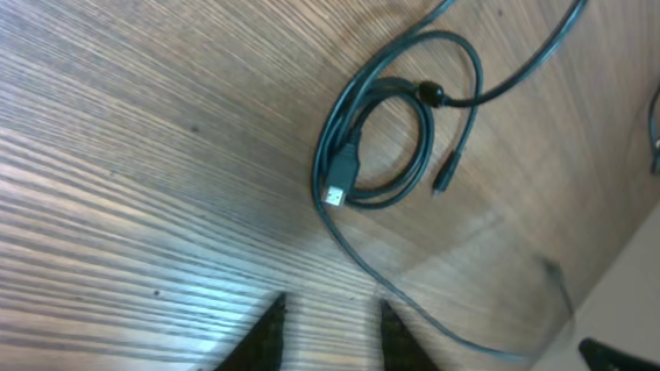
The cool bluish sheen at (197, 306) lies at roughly 26.8 cm from the camera.
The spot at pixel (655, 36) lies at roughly 44.9 cm from the camera.
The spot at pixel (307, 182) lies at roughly 27.0 cm from the camera.
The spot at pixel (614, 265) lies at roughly 81.0 cm from the camera.
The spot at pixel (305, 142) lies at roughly 25.3 cm from the camera.
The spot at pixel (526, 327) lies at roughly 68.8 cm from the camera.
